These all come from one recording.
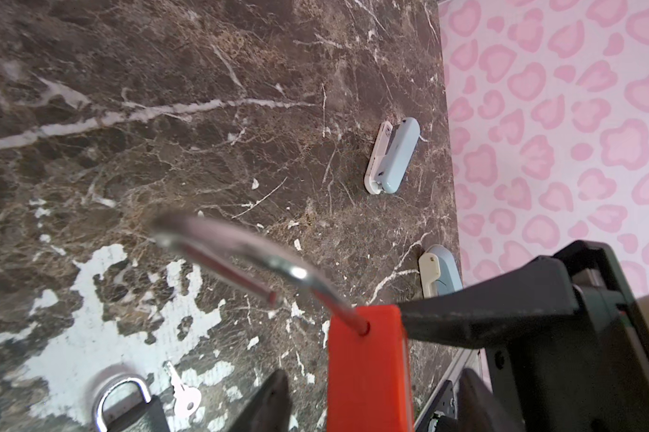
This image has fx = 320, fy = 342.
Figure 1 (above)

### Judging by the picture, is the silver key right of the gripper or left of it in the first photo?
left

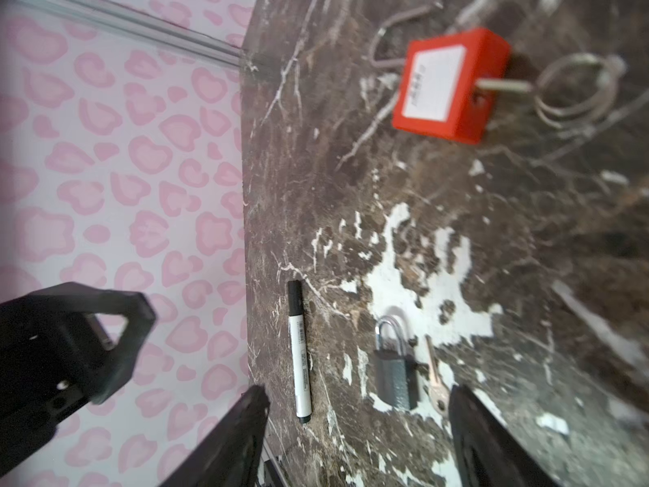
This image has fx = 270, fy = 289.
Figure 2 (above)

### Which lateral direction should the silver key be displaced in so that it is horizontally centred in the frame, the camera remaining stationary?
left

